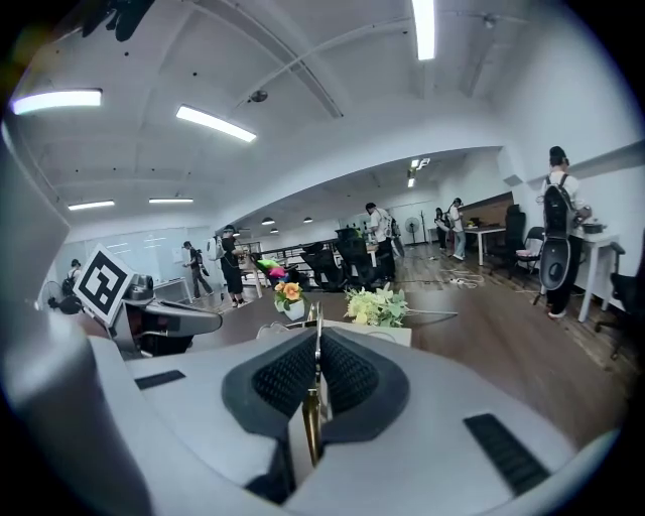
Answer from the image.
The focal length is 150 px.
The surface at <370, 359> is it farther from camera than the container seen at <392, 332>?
No
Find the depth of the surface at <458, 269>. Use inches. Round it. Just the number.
96
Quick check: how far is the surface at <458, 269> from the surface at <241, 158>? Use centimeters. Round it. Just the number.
563
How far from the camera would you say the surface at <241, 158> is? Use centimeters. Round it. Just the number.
327
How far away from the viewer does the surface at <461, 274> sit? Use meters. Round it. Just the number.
2.17
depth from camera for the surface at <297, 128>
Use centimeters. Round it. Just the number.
268
